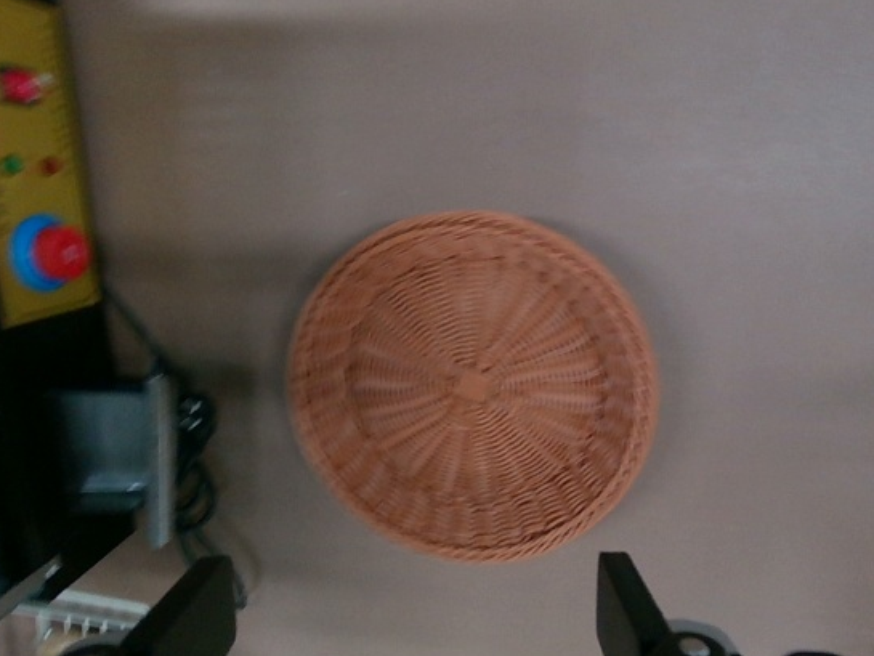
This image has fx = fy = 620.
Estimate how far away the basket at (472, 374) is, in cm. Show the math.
Actual span ~ 29.2 cm
Edges: (344, 256), (604, 516)
Span in the image = sqrt((604 - 344)**2 + (516 - 256)**2) = 368 px
Distance = focal length * actual span / span in the image = 620 * 29.2 / 368 = 49.2 cm
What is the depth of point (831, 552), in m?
0.56
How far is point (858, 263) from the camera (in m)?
0.49
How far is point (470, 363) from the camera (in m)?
0.53
